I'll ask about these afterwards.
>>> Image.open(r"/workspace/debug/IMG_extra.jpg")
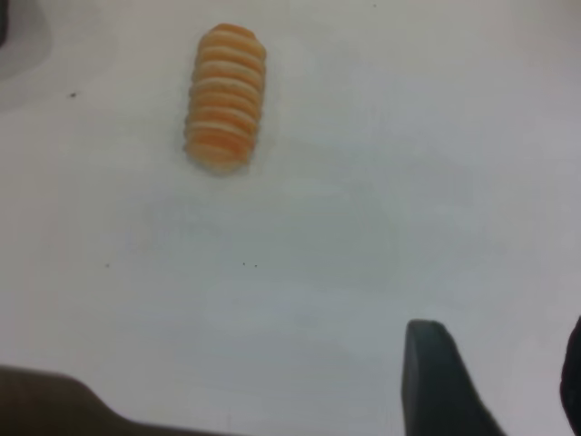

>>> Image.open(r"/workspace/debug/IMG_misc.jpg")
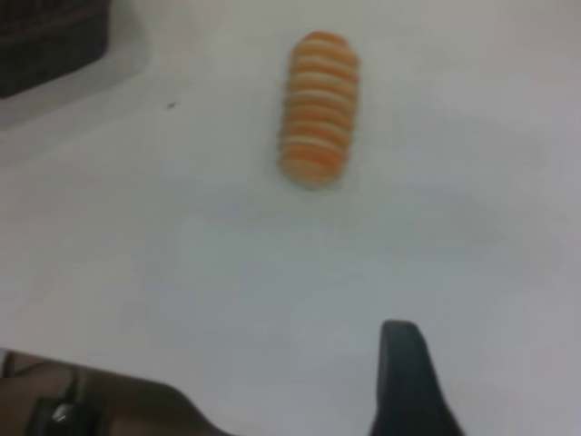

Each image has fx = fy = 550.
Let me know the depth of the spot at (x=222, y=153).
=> 497 millimeters
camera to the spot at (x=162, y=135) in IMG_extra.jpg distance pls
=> 497 millimeters
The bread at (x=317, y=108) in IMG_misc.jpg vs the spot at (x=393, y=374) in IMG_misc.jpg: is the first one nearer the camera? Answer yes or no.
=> no
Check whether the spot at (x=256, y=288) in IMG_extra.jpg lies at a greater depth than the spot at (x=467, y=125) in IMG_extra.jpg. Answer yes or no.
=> no
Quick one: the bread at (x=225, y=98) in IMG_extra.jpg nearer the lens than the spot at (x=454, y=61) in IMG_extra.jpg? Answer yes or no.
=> yes
